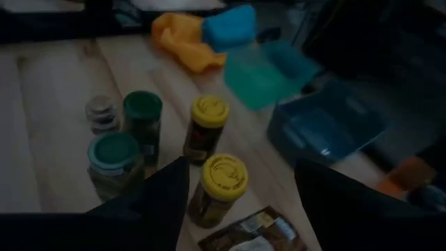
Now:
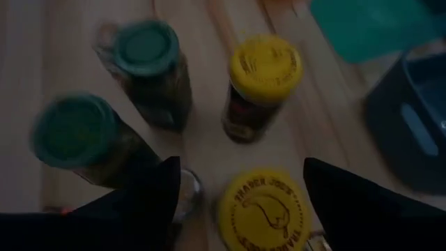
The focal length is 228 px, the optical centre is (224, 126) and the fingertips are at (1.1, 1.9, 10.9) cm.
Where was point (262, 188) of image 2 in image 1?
[221, 161]
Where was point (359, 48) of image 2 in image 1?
[257, 101]
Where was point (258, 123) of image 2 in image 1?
[210, 143]
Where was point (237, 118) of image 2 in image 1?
[197, 144]
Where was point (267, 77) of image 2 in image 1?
[213, 113]
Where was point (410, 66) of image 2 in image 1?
[283, 106]
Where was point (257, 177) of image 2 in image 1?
[218, 157]
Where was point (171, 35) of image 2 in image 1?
[154, 97]
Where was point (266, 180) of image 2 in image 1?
[222, 157]
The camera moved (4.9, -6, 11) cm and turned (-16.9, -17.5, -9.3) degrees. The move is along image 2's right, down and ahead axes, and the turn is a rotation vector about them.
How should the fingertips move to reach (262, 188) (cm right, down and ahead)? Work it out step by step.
Match in image 1: (221, 161)
Lens distortion: small
Without the rotation = (221, 161) rotated by (16.9, 17.5, 9.3) degrees = (292, 98)
Parallax in y = 98 - 188 = -90 px
Pixels from centre = 98 - 126 = -28 px
Depth = (focal length * move down - pixels from centre * move ahead) / parallax = (228 * (-6) - (-28) * 11) / (-90) = (-1368 - (-308)) / (-90) = -1060 / (-90) = 11.8 cm
Right of the camera = (x - centre x) * depth / focal length = (262 - 224) * 11.8 / 228 = 2.0 cm
Down from the camera = (y - centre y) * depth / focal length = (188 - 126) * 11.8 / 228 = 3.2 cm
From the fingertips = (right, down, depth) - fingertips = (2.0, 3.2, 11.8) - (1.1, 1.9, 10.9) = (0.9, 1.3, 0.9) cm
Between the fingers? maybe
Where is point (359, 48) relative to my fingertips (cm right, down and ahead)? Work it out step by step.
Match in image 1: (257, 101)
Lens distortion: small
Without the rotation = (257, 101) rotated by (16.9, 17.5, 9.3) degrees = (351, 35)
Parallax in y = 35 - 48 = -13 px
Pixels from centre = 35 - 126 = -91 px
Depth = (focal length * move down - pixels from centre * move ahead) / parallax = (228 * (-6) - (-91) * 11) / (-13) = (-1368 - (-1001)) / (-13) = -367 / (-13) = 28.2 cm
Right of the camera ~ 16.9 cm
Down from the camera ~ -9.8 cm
From the fingertips = (right, down, depth) - fingertips = (16.9, -9.8, 28.2) - (1.1, 1.9, 10.9) = (15.8, -11.7, 17.3) cm
Between the fingers? no
